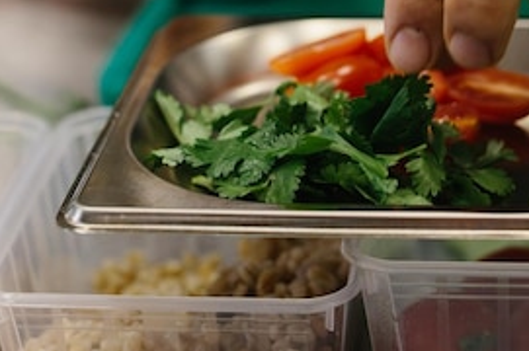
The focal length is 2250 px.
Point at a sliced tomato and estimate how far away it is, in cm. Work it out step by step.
Pixel: (317, 53)
Endpoints: (272, 69), (364, 36)
Apparent size = √((364 − 272)² + (69 − 36)²) = 98 px
Actual size ≈ 3.1 cm
Depth = focal length × actual size ÷ apparent size = 2250 × 3.1 ÷ 98 = 71.2 cm
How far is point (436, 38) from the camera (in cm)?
65.1
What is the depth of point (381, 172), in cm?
62.6
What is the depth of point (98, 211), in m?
0.601
